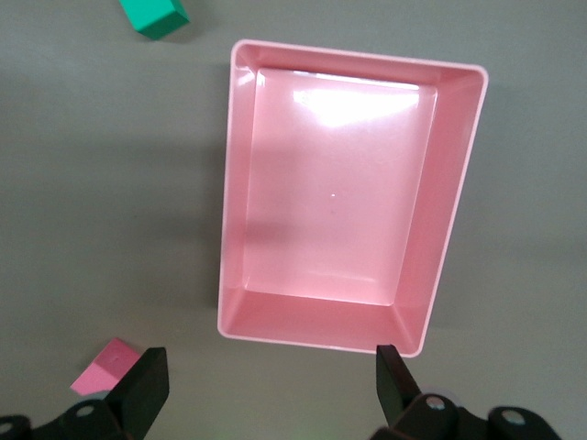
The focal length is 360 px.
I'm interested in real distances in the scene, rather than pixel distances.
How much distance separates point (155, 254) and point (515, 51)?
52.1 cm

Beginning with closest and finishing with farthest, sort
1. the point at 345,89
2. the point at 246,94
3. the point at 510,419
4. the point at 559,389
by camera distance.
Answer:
the point at 510,419
the point at 246,94
the point at 345,89
the point at 559,389

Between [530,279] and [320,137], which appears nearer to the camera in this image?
[320,137]

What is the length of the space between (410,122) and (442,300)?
9.93 inches

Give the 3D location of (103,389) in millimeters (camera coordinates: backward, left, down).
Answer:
(-496, 271, 237)

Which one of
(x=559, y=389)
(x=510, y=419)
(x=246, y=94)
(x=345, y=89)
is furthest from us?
(x=559, y=389)

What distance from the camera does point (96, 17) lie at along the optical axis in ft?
1.355

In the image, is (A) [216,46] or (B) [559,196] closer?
(A) [216,46]

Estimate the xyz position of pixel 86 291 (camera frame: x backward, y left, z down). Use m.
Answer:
(-0.519, 0.308, 0.103)

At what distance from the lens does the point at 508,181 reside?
1.473ft

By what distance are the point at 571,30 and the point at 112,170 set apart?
57.7 centimetres

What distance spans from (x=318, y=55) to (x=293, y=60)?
38 mm

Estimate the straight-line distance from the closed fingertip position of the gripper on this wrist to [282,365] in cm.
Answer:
41.3

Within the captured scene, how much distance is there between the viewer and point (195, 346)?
0.540 m

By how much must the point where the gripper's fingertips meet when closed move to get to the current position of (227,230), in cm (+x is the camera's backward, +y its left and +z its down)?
(-23.6, 6.5, -5.0)

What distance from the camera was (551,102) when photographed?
0.420 metres

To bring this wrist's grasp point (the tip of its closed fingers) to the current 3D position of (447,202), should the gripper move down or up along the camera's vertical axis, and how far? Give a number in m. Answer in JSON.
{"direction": "up", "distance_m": 0.081}

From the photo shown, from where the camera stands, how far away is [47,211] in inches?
19.12

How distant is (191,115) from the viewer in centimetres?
44.2

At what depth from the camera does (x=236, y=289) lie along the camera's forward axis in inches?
18.79

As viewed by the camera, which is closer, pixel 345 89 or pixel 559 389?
pixel 345 89

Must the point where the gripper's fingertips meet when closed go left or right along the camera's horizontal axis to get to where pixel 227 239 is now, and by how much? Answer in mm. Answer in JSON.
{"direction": "left", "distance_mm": 66}

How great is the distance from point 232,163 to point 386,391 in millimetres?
298

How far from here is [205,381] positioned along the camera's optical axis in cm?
55.8

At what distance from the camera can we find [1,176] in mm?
473

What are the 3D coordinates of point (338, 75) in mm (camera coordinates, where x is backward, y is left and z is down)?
(-419, -51, -173)

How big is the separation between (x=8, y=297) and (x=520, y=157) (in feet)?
2.439
